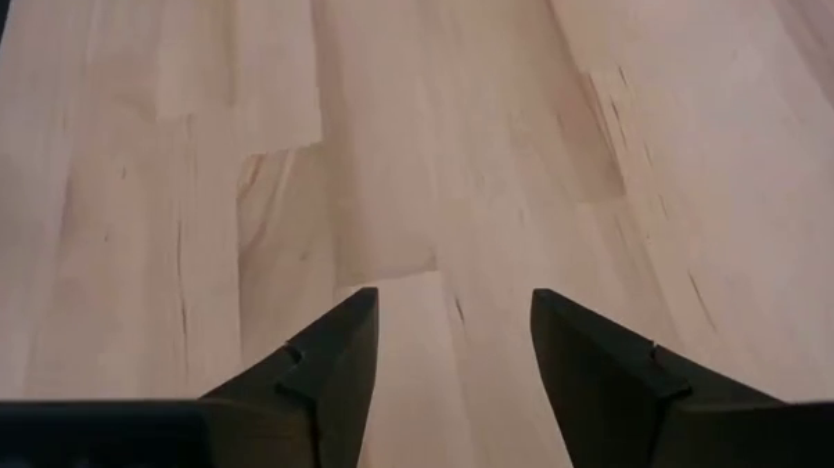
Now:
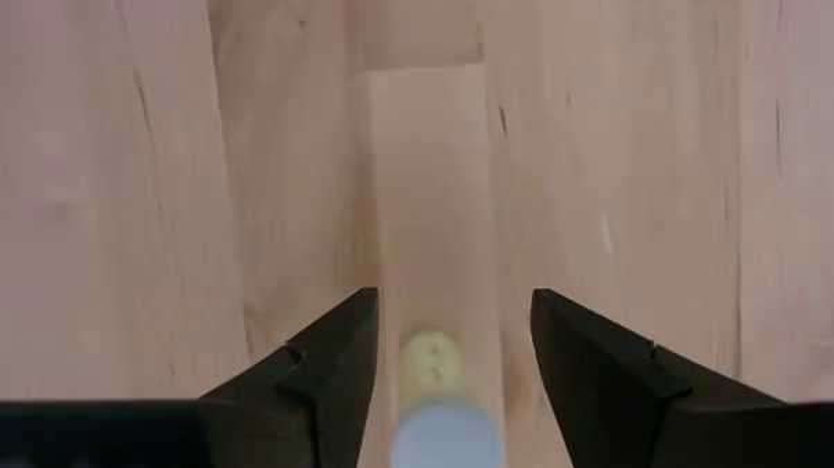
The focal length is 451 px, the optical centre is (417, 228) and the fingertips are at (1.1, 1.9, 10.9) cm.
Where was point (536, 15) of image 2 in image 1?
[475, 231]
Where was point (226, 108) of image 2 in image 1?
[244, 322]
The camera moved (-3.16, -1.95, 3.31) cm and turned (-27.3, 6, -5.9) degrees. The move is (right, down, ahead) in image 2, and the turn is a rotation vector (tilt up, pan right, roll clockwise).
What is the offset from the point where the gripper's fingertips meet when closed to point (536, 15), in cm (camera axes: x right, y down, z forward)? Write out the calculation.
In image 1: (475, 231)
Lens distortion: small
With the camera's turn undone = (475, 231) rotated by (27.3, -6, 5.9) degrees = (442, 5)
Shift in x = 442 - 536 = -94 px
Pixels from centre = 442 - 417 = 25 px
Depth = (focal length * move right - pixels from centre * move ahead) / shift = (451 * (-3.16) - 25 * 3.31) / (-94) = (-1425.16 - 82.75) / (-94) = -1507.91 / (-94) = 16.0 cm
Right of the camera = (x - centre x) * depth / focal length = (536 - 417) * 16.0 / 451 = 4.2 cm
Down from the camera = (y - centre y) * depth / focal length = (15 - 228) * 16.0 / 451 = -7.6 cm
Offset = (right, down, depth) - fingertips = (4.2, -7.6, 16.0) - (1.1, 1.9, 10.9) = (3.1, -9.5, 5.1) cm
Between the fingers? no
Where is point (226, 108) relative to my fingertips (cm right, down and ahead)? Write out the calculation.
In image 1: (244, 322)
Lens distortion: small
With the camera's turn undone = (244, 322) rotated by (27.3, -6, 5.9) degrees = (183, 79)
Shift in x = 183 - 226 = -43 px
Pixels from centre = 183 - 417 = -234 px
Depth = (focal length * move right - pixels from centre * move ahead) / shift = (451 * (-3.16) - (-234) * 3.31) / (-43) = (-1425.16 - (-774.54)) / (-43) = -650.62 / (-43) = 15.1 cm
Right of the camera = (x - centre x) * depth / focal length = (226 - 417) * 15.1 / 451 = -6.4 cm
Down from the camera = (y - centre y) * depth / focal length = (108 - 228) * 15.1 / 451 = -4.0 cm
Offset = (right, down, depth) - fingertips = (-6.4, -4.0, 15.1) - (1.1, 1.9, 10.9) = (-7.5, -5.9, 4.2) cm
Between the fingers? no
